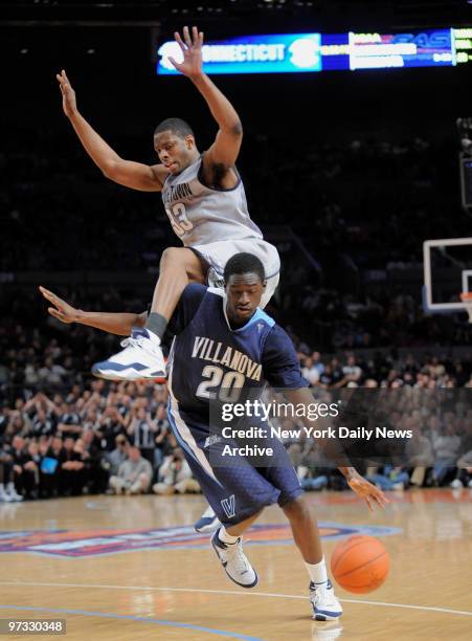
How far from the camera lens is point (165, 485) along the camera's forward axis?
1870 cm

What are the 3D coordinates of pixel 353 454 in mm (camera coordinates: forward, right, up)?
(13555, 1555, -1770)

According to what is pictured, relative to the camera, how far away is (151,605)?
24.3ft

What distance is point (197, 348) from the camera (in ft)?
21.7

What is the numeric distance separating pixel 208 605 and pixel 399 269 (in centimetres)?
2050

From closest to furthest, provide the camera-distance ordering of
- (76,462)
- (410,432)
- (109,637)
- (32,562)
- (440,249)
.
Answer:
(109,637) → (32,562) → (410,432) → (76,462) → (440,249)

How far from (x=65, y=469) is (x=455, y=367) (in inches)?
329

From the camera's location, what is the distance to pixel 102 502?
686 inches

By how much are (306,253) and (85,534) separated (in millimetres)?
16321

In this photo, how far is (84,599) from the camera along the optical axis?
7734mm

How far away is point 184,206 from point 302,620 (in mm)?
2842

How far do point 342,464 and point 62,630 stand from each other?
2.04 m

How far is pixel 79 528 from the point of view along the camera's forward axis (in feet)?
43.3

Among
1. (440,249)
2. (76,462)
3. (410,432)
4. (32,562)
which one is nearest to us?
(32,562)

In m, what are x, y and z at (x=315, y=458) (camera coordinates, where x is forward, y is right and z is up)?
(16.88, 1.31, -2.27)

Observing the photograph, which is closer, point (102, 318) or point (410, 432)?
point (102, 318)

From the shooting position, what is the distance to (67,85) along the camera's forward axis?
724cm

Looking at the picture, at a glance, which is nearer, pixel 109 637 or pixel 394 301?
pixel 109 637

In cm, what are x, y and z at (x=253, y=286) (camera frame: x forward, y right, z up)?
(629, 11, 21)

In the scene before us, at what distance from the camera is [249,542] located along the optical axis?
37.3 feet

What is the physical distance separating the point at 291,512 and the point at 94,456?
12753 mm

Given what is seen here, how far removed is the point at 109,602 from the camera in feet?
24.9

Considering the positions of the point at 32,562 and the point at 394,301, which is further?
the point at 394,301
